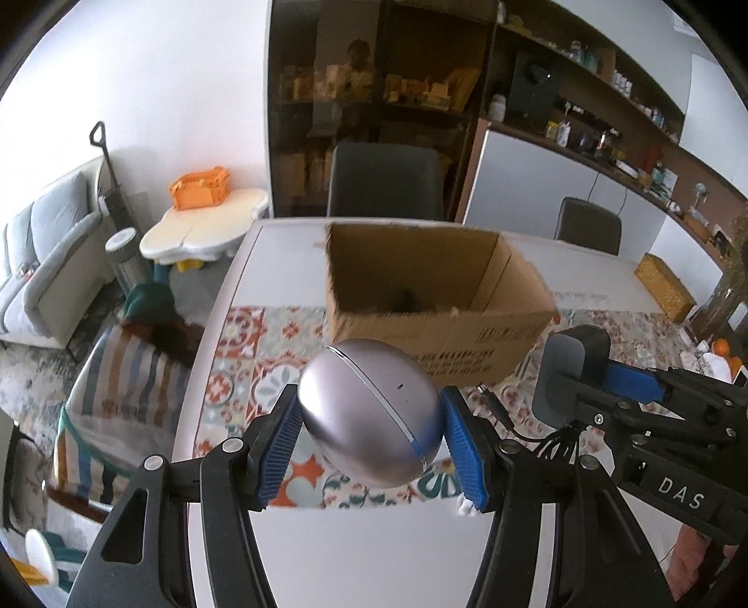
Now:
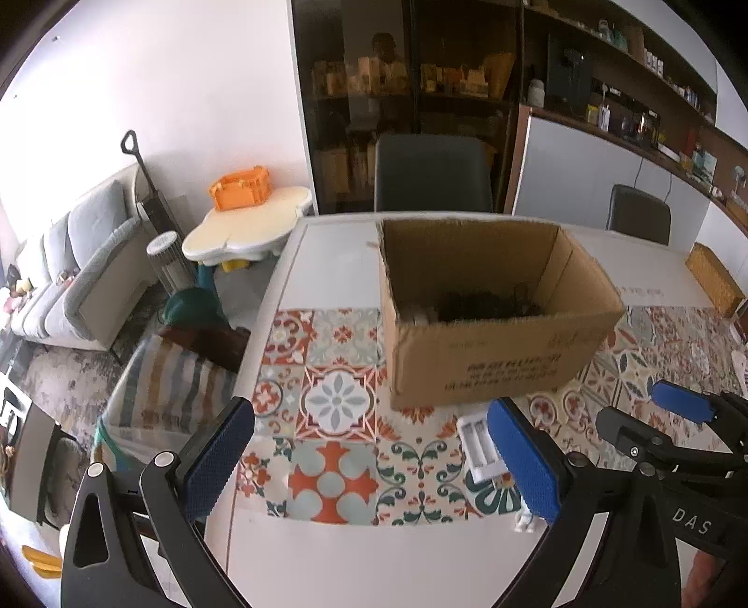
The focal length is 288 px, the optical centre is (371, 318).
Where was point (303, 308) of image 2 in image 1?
[255, 306]
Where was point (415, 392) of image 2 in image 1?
hidden
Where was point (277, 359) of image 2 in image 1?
[229, 353]
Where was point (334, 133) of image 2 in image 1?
[294, 137]
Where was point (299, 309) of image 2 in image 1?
[251, 306]
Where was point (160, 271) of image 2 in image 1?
[117, 269]
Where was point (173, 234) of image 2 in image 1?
[132, 231]
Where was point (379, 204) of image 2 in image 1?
[332, 209]
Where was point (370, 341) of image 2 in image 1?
[315, 337]
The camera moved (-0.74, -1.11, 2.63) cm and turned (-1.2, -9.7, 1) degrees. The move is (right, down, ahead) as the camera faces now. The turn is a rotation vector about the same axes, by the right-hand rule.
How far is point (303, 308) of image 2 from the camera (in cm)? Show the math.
Match in image 1: (255, 306)
Lens distortion: small
Without the rotation = (255, 306) rotated by (1.2, 9.7, -1) degrees = (308, 302)
Shift in y = 302 - 308 = -6 px, too small to triangulate
Estimated depth ~ 42.5 cm
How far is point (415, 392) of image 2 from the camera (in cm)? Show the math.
Match in image 1: hidden, so can't triangulate
Estimated depth ~ 27.1 cm
